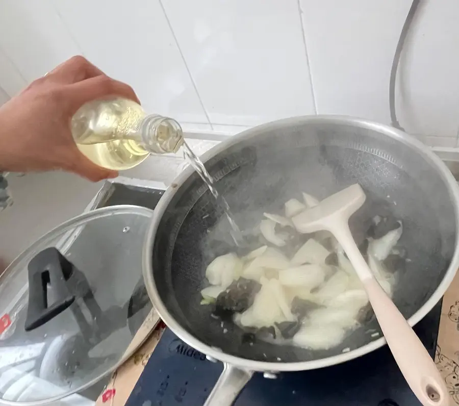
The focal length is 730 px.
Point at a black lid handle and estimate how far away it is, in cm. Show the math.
Pixel: (40, 283)
Edge pixels: (39, 326), (55, 248)
Span in the image = √((55 - 39)² + (326 - 248)²) = 80 px
Real span ≈ 8.4 cm
Distance from the camera = focal length × real span / span in the image = 730 × 8.4 / 80 = 76.7 cm
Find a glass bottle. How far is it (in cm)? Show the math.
Pixel: (123, 133)
Edge pixels: (71, 128), (183, 139)
Span in the image = √((183 - 71)² + (139 - 128)²) = 113 px
Real span ≈ 10.1 cm
Distance from the camera = focal length × real span / span in the image = 730 × 10.1 / 113 = 65.2 cm
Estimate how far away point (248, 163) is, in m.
0.753
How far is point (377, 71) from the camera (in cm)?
68.8
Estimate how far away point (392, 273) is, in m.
0.667
